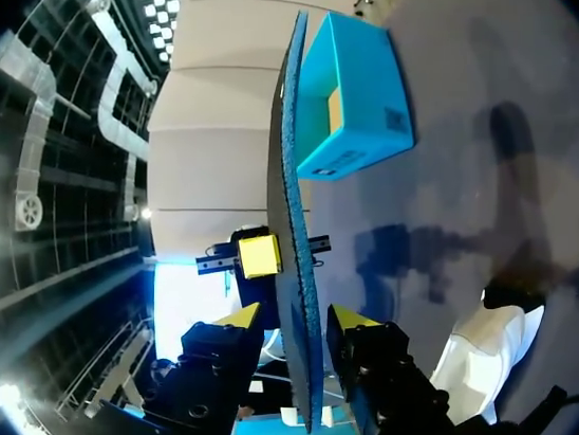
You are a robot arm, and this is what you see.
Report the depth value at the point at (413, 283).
32.7 cm
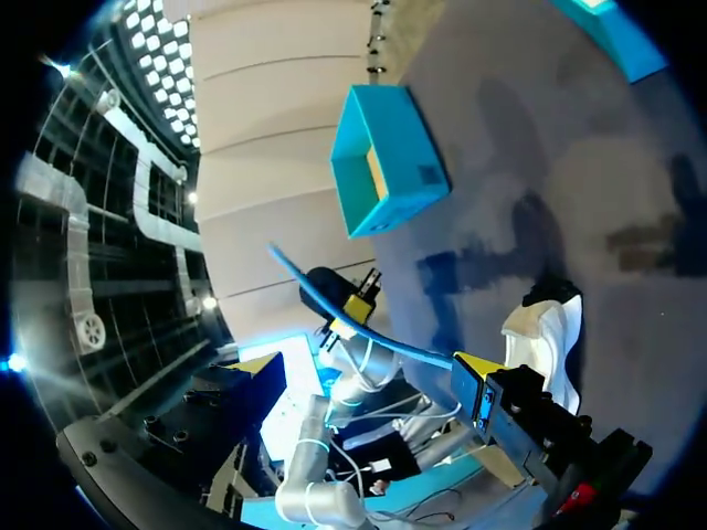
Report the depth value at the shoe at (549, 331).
20.1 cm
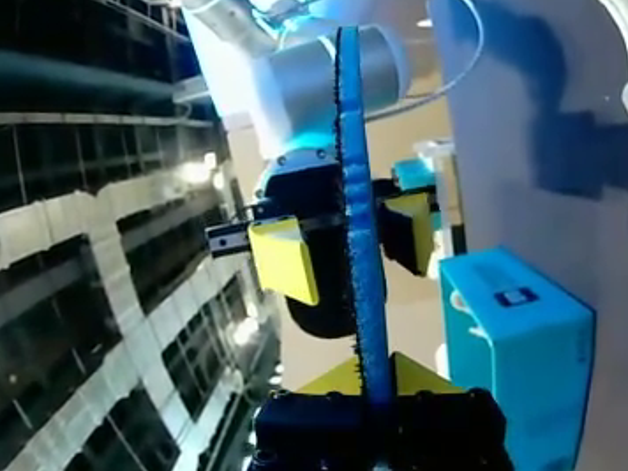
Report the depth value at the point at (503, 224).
66.1 cm
